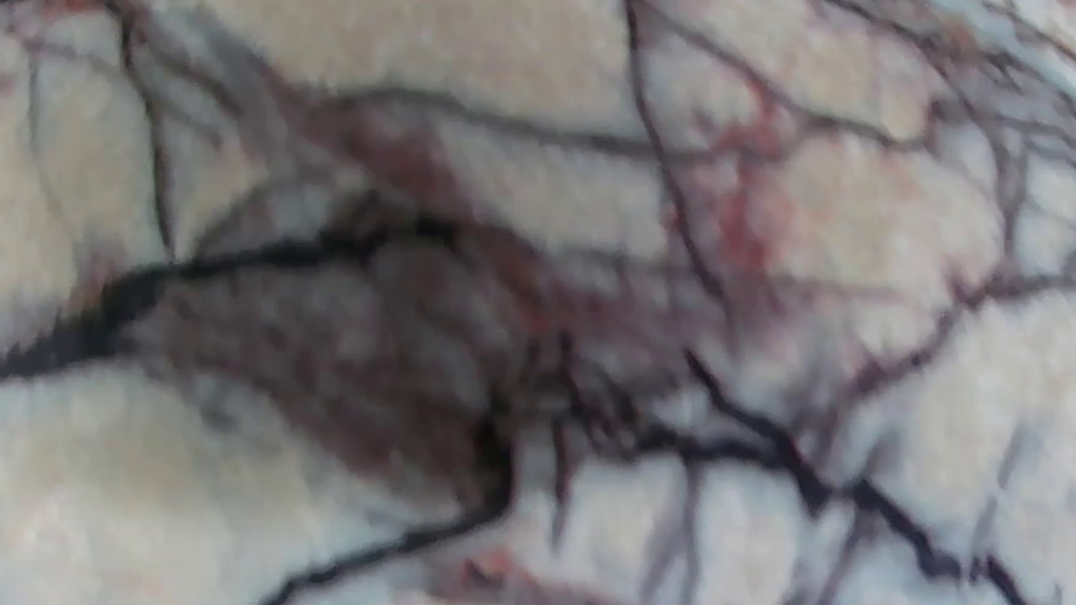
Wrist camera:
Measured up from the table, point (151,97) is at 0.0 cm.
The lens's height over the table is 13.2 cm.
